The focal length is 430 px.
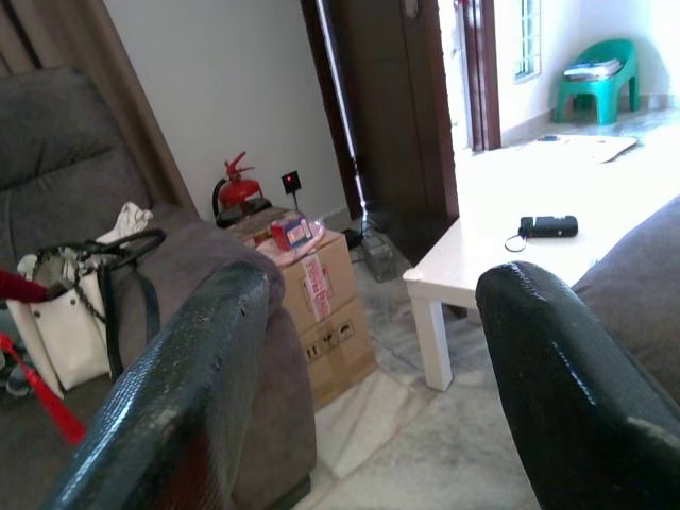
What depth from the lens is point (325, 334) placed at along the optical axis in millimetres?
1051

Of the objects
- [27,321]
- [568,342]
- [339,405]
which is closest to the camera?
[568,342]

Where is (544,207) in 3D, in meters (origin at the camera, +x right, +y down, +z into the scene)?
(0.504, -0.109, 1.064)

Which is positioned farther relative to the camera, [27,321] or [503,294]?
[27,321]

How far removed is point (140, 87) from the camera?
125.7cm

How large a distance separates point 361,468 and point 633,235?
2.382 ft

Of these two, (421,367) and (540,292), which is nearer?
(540,292)

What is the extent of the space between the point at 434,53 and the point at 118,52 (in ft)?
2.888

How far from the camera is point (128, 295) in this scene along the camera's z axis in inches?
27.97

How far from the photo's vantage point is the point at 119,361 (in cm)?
67.1

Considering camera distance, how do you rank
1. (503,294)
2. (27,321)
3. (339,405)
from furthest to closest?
1. (339,405)
2. (27,321)
3. (503,294)

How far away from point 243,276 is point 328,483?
0.977 metres

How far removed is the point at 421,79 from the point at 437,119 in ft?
0.365

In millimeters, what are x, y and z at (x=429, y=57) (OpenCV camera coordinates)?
(197, -439, 967)

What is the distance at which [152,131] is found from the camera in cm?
129.7

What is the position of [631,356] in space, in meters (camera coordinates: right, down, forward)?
(0.044, 0.016, 0.064)

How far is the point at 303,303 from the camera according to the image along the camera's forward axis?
3.261 ft

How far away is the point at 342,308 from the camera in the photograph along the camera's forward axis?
1.069 metres

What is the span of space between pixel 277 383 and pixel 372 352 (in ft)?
1.453

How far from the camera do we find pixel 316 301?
101.6 centimetres

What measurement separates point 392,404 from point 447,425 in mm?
148

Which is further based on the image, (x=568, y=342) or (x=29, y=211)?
(x=29, y=211)

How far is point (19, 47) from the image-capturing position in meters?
1.115
